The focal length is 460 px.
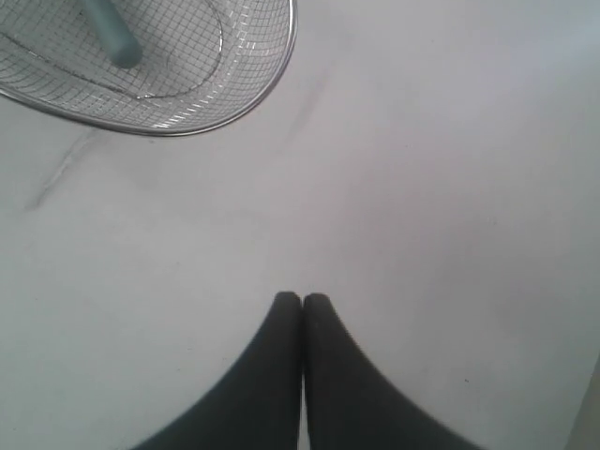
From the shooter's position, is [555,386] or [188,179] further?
[555,386]

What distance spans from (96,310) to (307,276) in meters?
0.163

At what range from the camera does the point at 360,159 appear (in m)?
0.411

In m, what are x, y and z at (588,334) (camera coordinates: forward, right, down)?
(0.460, 0.286, 0.128)

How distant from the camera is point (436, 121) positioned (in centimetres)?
43.7

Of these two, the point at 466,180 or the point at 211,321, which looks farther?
the point at 466,180

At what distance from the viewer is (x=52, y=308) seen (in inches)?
13.02

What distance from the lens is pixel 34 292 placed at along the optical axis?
329 mm

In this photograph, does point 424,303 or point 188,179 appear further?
point 424,303

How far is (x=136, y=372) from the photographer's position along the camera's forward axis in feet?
1.121

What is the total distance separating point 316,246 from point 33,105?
0.228 metres

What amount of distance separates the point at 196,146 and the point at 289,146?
0.254 ft

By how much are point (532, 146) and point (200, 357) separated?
0.370m

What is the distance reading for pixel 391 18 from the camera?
0.434 metres

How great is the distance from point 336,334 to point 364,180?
0.324 meters

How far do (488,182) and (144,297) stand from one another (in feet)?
1.071

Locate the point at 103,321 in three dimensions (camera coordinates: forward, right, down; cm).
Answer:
(33.9, -14.2, 8.5)

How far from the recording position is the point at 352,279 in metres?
0.398

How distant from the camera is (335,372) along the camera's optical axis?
0.080 m

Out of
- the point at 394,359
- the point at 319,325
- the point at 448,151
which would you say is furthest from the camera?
the point at 448,151

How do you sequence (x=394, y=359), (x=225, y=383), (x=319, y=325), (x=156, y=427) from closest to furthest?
1. (x=225, y=383)
2. (x=319, y=325)
3. (x=156, y=427)
4. (x=394, y=359)

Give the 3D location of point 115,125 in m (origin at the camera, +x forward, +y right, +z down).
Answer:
(0.294, -0.116, -0.050)

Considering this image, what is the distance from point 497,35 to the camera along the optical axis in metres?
0.466
